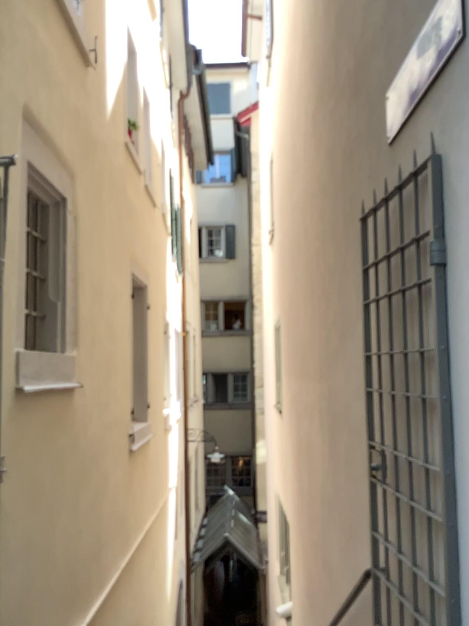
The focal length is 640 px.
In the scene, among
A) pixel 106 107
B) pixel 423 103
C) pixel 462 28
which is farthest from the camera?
pixel 106 107

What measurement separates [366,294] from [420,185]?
2.82 ft

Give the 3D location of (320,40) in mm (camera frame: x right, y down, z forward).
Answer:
(581, -1829, 4301)

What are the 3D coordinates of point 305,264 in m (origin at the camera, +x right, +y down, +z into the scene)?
(0.55, -0.38, 4.94)

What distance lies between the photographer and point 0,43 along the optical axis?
2.68 m

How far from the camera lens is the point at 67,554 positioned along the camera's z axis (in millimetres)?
3661

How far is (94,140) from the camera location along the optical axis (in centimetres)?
455

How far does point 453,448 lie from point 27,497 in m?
2.08

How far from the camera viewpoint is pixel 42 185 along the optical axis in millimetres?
3442

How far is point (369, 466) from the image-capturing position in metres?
2.94

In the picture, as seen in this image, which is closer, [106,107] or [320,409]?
[320,409]

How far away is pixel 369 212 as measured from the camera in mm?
2861

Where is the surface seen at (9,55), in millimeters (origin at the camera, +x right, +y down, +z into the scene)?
(-977, -1118, 2789)

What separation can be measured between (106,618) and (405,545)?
123 inches

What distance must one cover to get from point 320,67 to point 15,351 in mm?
2804

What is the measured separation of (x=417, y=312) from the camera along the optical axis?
2169 mm

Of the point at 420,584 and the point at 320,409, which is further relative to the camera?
the point at 320,409

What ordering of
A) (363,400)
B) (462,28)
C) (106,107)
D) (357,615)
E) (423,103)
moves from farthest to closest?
1. (106,107)
2. (357,615)
3. (363,400)
4. (423,103)
5. (462,28)

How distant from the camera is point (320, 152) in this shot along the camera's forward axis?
4.30 metres

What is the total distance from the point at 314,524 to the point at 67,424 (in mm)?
1993

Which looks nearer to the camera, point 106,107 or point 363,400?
point 363,400

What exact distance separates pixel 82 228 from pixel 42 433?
158 centimetres

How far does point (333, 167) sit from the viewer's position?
395 cm
